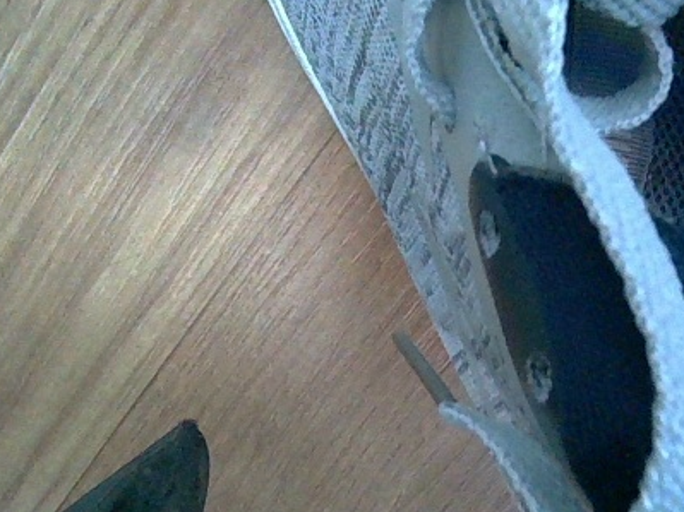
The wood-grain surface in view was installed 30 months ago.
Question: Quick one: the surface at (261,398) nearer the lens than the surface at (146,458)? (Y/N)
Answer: N

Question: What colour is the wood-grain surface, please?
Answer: Brown

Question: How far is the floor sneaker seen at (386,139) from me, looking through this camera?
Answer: 100 mm

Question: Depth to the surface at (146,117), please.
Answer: 173 mm

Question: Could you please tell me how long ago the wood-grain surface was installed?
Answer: The wood-grain surface was installed 30 months ago.

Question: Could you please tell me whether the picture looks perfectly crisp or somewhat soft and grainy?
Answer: Somewhat soft and grainy

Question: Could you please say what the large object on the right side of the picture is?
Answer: A sneaker

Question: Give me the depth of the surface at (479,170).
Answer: 63 mm

